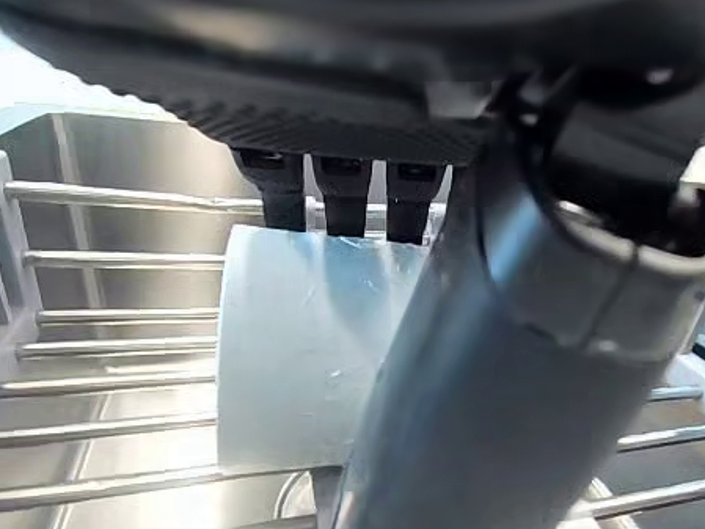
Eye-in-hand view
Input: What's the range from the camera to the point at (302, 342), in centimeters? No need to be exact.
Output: about 10 cm
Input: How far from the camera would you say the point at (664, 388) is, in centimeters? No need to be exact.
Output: about 20 cm
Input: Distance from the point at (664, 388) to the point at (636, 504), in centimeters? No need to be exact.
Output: about 10 cm
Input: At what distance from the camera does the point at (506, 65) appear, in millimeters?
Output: about 55 mm
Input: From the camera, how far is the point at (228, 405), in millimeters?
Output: about 104 mm
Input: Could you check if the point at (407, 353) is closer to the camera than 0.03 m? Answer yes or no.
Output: no
